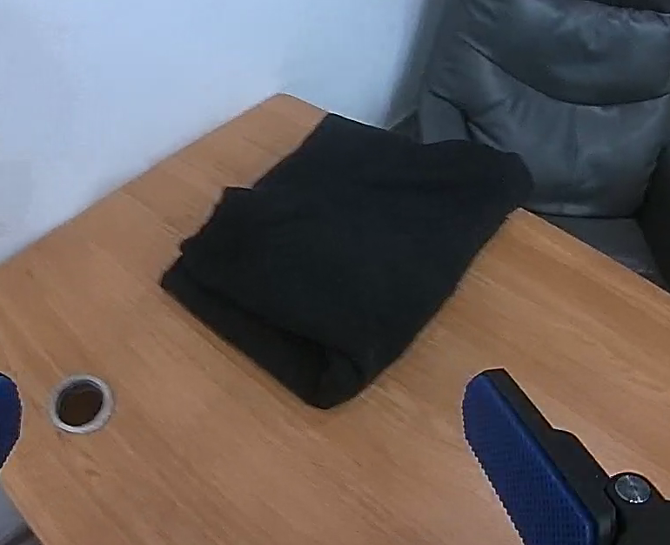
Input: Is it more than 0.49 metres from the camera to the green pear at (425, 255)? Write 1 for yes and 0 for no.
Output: I can't find the green pear in this picture.
Input: From point (528, 4), how far is point (557, 8)? Answer in m.
Output: Approximately 0.066 metres.
Input: Can you tell how far point (505, 455) is from the camera? Answer in m.
Output: Approximately 0.102 metres.
